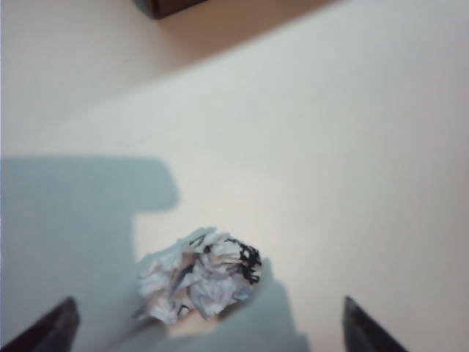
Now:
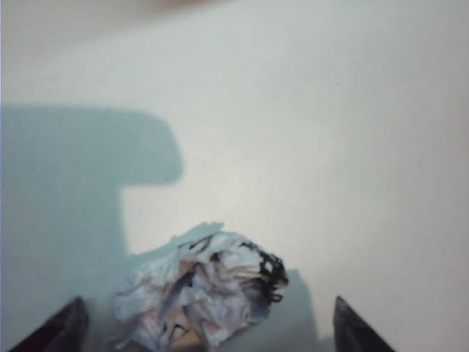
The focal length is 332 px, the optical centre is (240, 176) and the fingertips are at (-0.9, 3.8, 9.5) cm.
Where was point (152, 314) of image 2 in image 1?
[163, 294]
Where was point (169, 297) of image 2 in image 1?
[176, 284]
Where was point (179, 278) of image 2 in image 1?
[183, 268]
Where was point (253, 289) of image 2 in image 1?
[238, 273]
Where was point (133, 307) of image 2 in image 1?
[150, 286]
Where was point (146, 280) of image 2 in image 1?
[158, 267]
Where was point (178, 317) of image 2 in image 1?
[184, 299]
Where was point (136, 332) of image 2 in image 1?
[153, 307]
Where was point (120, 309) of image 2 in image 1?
[141, 287]
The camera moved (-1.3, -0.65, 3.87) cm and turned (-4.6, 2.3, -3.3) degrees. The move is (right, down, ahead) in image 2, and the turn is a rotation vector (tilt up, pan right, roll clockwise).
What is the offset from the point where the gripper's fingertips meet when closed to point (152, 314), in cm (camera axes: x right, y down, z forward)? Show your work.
In image 1: (163, 294)
Lens distortion: small
Without the rotation = (163, 294) rotated by (4.6, -2.3, 3.3) degrees = (145, 261)
Shift in y = 261 - 314 = -53 px
Pixels from centre = 261 - 176 = 85 px
Depth = (focal length · move down - pixels from centre · move ahead) / shift = (332 · (-0.65) - 85 · 3.87) / (-53) = (-215.8 - 328.95) / (-53) = -544.75 / (-53) = 10.3 cm
Right of the camera = (x - centre x) · depth / focal length = (152 - 240) · 10.3 / 332 = -2.7 cm
Down from the camera = (y - centre y) · depth / focal length = (314 - 176) · 10.3 / 332 = 4.3 cm
From the fingertips = (right, down, depth) - fingertips = (-2.7, 4.3, 10.3) - (-0.9, 3.8, 9.5) = (-1.8, 0.5, 0.8) cm
Between the fingers? yes
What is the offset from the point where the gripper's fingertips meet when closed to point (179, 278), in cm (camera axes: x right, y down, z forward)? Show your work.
In image 1: (183, 268)
Lens distortion: small
Without the rotation = (183, 268) rotated by (4.6, -2.3, 3.3) degrees = (166, 237)
Shift in y = 237 - 278 = -41 px
Pixels from centre = 237 - 176 = 61 px
Depth = (focal length · move down - pixels from centre · move ahead) / shift = (332 · (-0.65) - 61 · 3.87) / (-41) = (-215.8 - 236.07) / (-41) = -451.87 / (-41) = 11.0 cm
Right of the camera = (x - centre x) · depth / focal length = (179 - 240) · 11.0 / 332 = -2.0 cm
Down from the camera = (y - centre y) · depth / focal length = (278 - 176) · 11.0 / 332 = 3.4 cm
From the fingertips = (right, down, depth) - fingertips = (-2.0, 3.4, 11.0) - (-0.9, 3.8, 9.5) = (-1.1, -0.4, 1.5) cm
Between the fingers? no
